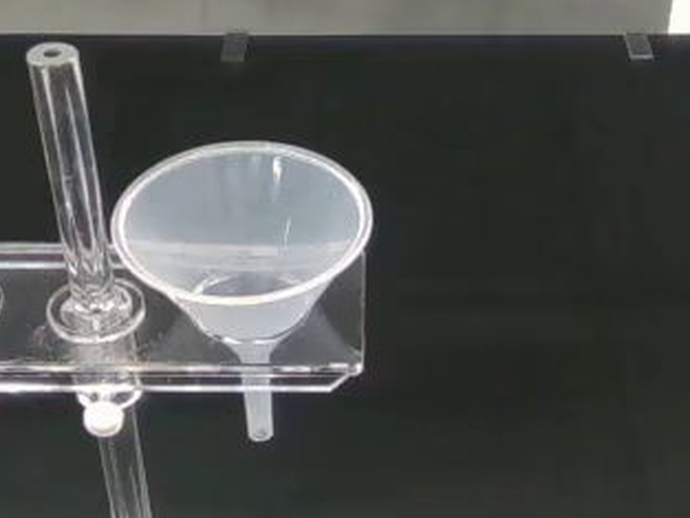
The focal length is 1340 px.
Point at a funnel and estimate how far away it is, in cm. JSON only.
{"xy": [239, 241], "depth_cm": 50.3}
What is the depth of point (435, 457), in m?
0.70
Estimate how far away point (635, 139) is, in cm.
93.8
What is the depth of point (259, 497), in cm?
67.3
